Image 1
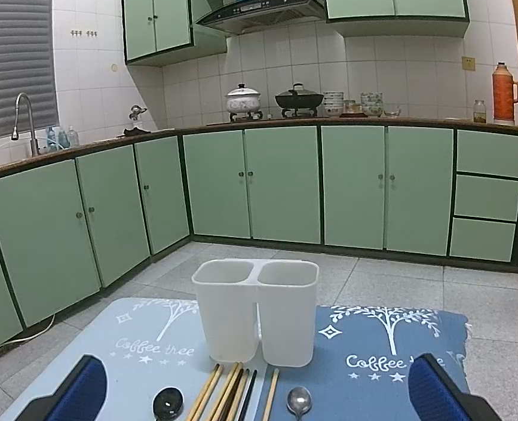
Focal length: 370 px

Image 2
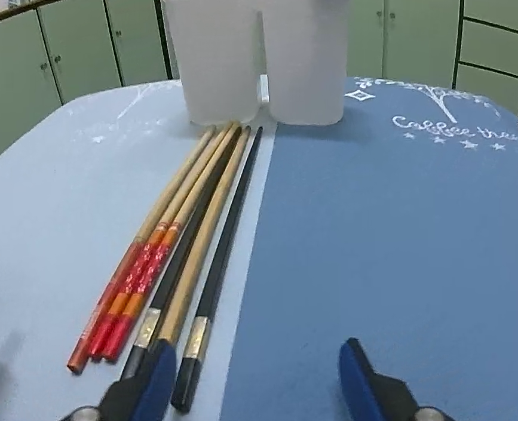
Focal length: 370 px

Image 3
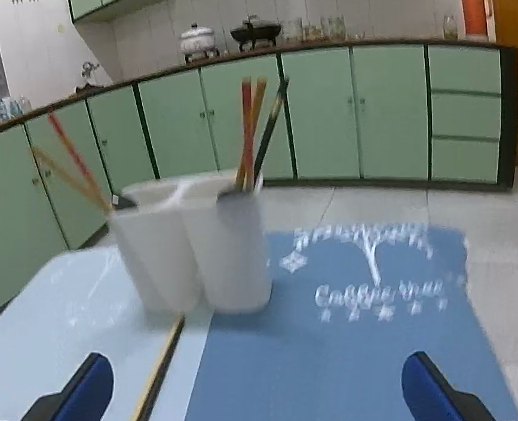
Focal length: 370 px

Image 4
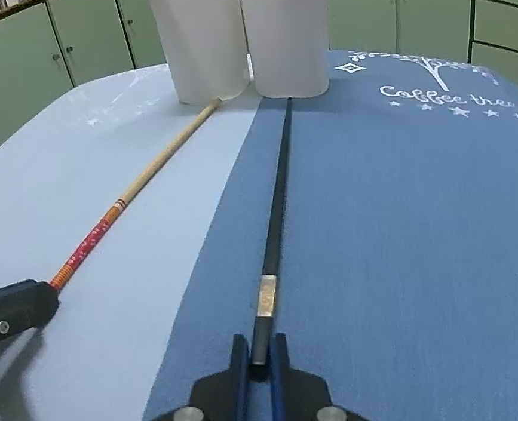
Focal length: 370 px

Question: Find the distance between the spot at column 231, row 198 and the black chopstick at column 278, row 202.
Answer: 0.03 metres

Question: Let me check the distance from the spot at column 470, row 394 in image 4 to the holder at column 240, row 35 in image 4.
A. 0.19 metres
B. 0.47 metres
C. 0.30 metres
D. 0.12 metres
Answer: C. 0.30 metres

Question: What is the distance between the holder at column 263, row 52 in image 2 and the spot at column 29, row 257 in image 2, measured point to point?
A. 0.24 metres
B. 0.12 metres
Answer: A. 0.24 metres

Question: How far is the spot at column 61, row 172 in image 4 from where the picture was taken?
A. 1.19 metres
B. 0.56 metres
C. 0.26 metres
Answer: C. 0.26 metres

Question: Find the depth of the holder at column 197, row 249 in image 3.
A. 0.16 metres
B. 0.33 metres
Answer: B. 0.33 metres

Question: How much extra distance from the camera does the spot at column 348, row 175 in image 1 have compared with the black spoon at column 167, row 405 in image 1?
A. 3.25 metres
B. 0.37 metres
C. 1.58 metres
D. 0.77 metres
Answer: C. 1.58 metres

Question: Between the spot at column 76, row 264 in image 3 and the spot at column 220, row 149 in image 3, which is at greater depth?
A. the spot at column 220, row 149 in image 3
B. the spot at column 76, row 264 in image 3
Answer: A. the spot at column 220, row 149 in image 3

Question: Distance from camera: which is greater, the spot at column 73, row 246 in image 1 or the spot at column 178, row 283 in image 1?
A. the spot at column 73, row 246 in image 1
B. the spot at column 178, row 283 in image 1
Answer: B. the spot at column 178, row 283 in image 1

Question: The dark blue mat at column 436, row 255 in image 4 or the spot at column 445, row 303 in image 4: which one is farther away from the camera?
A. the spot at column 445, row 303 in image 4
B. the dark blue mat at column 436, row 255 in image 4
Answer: B. the dark blue mat at column 436, row 255 in image 4

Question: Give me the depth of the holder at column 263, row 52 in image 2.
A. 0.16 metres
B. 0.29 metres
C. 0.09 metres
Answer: B. 0.29 metres

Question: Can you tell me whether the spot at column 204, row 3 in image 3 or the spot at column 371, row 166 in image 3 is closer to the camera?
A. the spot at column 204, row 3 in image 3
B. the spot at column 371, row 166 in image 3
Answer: B. the spot at column 371, row 166 in image 3

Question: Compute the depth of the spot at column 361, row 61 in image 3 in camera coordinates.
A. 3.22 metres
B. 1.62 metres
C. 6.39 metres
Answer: B. 1.62 metres

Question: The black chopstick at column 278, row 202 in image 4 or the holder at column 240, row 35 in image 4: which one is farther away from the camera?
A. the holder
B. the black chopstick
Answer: A. the holder

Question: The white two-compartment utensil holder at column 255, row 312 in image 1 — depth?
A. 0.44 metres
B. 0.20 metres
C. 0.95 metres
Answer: A. 0.44 metres

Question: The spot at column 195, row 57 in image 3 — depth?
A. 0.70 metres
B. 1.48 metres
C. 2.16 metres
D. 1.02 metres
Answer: C. 2.16 metres

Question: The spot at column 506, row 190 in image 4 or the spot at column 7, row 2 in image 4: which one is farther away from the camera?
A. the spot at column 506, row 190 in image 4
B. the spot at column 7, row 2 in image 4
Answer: B. the spot at column 7, row 2 in image 4

